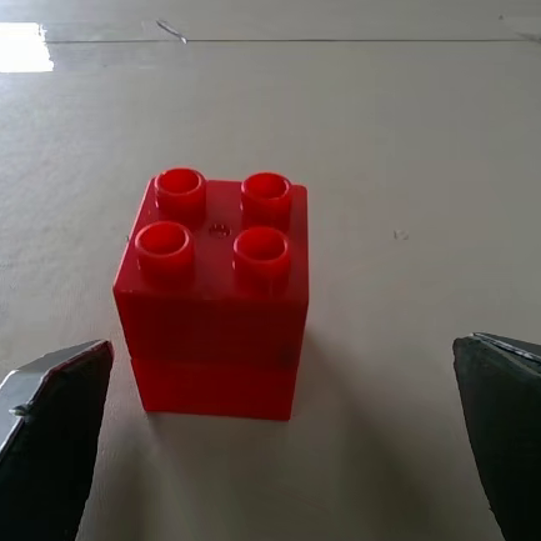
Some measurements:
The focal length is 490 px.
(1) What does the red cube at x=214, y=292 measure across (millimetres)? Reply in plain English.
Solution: Side to side, the width of the red cube at x=214, y=292 is about 33 mm.
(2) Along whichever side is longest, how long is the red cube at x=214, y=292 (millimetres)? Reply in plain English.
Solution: The estimate for the length of the red cube at x=214, y=292 is 50 mm.
